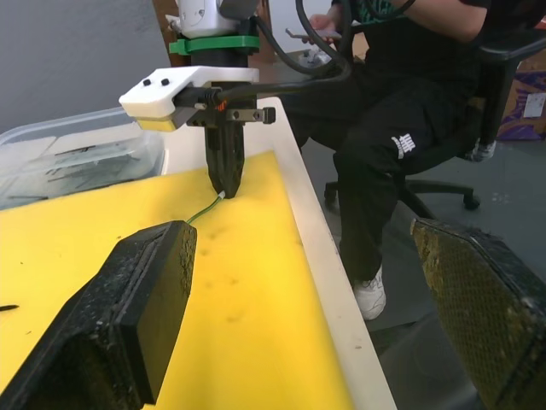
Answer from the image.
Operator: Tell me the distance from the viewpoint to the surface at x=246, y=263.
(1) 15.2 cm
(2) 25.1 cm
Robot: (2) 25.1 cm
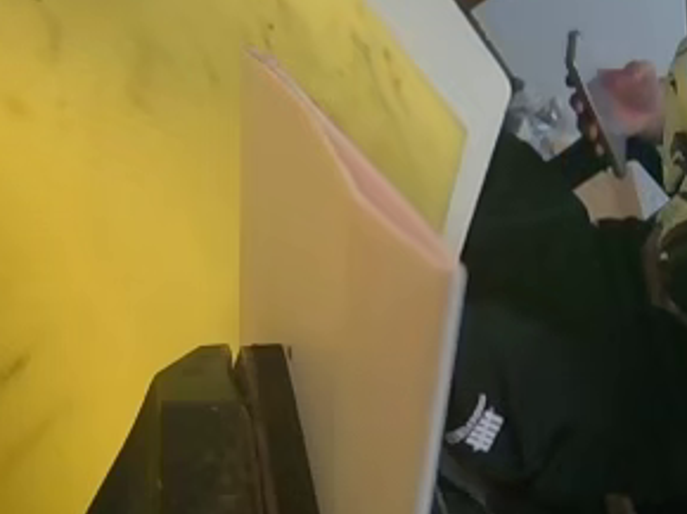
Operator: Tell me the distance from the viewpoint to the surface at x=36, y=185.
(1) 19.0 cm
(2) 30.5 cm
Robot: (1) 19.0 cm
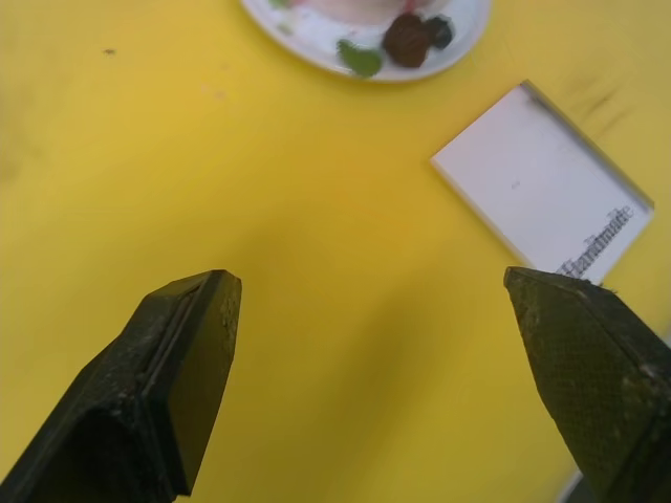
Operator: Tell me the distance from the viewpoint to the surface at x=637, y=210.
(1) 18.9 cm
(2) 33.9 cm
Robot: (1) 18.9 cm
